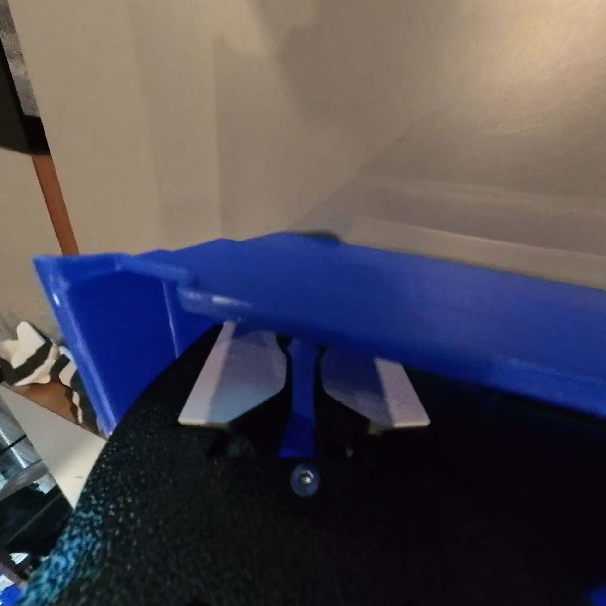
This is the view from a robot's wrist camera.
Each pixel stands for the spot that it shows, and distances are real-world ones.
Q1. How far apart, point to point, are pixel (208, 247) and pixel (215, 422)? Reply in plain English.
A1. I get 5.0 cm.

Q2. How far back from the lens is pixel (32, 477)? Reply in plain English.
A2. About 212.2 cm from the camera.

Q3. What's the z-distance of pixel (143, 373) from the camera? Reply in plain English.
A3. 7.9 cm.

